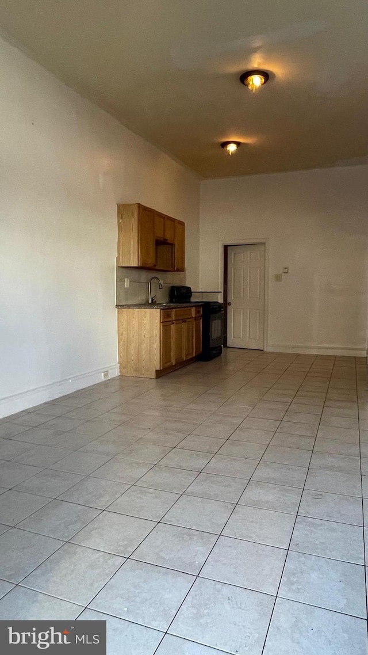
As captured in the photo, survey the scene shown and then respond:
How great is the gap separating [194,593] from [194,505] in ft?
2.11

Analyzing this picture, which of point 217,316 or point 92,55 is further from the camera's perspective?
point 217,316

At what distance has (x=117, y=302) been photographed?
213 inches

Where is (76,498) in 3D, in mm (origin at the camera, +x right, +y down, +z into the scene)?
(-567, 900, 2295)

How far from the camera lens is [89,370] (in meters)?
4.91

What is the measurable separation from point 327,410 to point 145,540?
2.54 metres

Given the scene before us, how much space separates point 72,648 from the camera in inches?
54.1

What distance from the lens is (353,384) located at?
5.07m

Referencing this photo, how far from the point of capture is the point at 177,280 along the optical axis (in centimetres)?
732

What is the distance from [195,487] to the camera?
243cm

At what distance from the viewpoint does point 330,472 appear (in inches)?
104

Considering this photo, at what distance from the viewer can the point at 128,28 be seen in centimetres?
345

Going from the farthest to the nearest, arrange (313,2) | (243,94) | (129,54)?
(243,94), (129,54), (313,2)

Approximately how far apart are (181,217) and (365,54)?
13.2 ft

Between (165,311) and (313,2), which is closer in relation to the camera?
(313,2)

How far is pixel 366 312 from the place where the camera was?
7152mm

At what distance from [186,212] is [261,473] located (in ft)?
19.0

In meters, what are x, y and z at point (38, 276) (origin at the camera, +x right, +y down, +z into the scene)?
(-1.35, -0.47, 4.06)

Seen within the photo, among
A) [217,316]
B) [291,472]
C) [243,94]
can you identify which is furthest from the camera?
[217,316]

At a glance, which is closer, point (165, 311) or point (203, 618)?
point (203, 618)

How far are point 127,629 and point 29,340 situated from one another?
2.96 meters

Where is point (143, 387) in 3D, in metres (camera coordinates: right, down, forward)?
(-0.45, 0.67, 4.85)

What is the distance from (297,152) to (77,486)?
5794 mm
